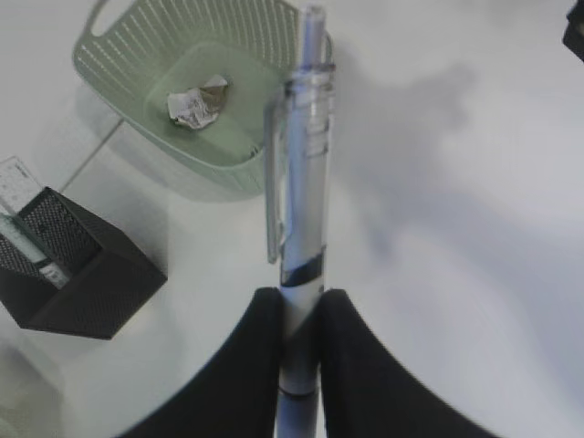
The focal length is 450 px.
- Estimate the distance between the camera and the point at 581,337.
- It's about 343 mm away.
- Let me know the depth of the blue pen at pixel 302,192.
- Maybe 101 mm.
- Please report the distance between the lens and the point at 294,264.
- It's roughly 108 mm from the lens.
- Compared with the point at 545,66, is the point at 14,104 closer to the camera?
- Nope
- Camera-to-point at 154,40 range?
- Estimated at 451 mm.
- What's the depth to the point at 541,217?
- That's 377 mm.
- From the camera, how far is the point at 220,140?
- Estimated at 441 mm.
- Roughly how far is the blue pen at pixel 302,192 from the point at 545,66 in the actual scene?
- The distance is about 417 mm.
